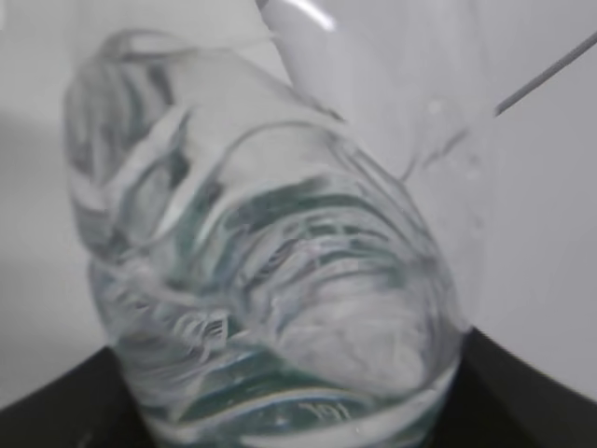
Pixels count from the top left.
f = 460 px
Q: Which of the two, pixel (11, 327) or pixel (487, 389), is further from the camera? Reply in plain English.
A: Looks like pixel (11, 327).
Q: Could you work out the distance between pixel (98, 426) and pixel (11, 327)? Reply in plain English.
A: About 165 millimetres, straight-line.
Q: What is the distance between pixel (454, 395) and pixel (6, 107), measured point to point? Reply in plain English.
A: My estimate is 270 millimetres.
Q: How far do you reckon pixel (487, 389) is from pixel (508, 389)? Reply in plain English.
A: Looks like 3 millimetres.
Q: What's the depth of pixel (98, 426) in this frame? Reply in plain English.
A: Estimated at 61 millimetres.
